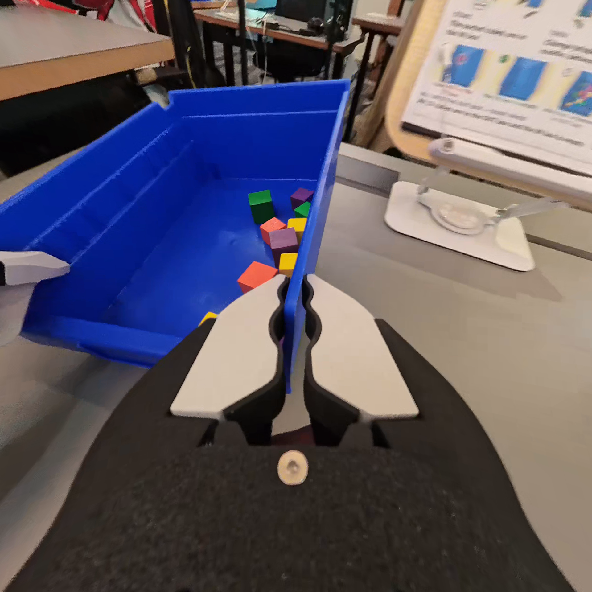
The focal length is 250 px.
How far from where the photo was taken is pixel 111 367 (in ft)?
0.715

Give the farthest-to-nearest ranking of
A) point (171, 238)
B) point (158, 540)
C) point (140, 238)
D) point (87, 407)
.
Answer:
point (171, 238) → point (140, 238) → point (87, 407) → point (158, 540)

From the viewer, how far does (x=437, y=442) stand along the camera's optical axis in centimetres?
5.7

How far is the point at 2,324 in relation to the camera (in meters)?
0.155

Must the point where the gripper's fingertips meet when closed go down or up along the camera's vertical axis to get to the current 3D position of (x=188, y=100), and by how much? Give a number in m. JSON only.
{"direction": "up", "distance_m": 0.215}

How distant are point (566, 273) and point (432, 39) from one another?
37.1 centimetres

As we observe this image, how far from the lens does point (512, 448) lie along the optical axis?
0.216 meters

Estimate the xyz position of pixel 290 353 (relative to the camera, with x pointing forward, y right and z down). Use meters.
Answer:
(0.131, -0.003, 0.030)

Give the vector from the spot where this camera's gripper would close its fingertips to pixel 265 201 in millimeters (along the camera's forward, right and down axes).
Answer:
(124, -32, -92)

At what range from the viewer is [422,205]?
0.436 m

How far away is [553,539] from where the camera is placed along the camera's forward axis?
0.182 metres

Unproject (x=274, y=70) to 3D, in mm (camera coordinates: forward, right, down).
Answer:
(2160, -186, -1964)

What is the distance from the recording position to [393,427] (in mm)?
60

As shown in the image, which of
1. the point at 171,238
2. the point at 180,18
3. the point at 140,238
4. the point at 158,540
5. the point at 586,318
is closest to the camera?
the point at 158,540

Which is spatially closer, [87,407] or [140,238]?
[87,407]

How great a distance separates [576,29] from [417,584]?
1.374ft

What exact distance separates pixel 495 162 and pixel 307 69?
8.393 feet

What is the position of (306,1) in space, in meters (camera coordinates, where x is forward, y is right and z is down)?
(2.133, 0.094, -2.528)

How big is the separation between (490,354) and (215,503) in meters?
0.322

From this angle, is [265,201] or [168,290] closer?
[168,290]

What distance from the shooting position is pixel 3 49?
0.376 m

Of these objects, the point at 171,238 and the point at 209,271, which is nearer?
the point at 209,271

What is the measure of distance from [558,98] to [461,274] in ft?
0.639

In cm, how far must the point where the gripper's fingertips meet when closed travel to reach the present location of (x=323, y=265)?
18.7

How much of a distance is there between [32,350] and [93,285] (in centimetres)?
7.7

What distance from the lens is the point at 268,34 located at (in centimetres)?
173.5

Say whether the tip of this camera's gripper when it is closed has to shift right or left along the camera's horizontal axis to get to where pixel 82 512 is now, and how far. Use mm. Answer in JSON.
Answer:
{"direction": "left", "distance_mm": 39}
